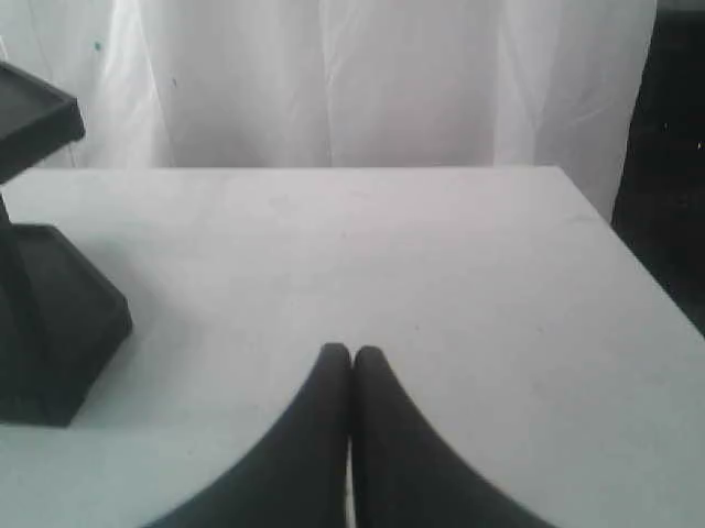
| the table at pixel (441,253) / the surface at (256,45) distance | 368mm |
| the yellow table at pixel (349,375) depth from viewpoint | no yellow table visible |
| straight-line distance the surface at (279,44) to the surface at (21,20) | 304mm |
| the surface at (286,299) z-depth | 436mm |
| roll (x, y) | not found |
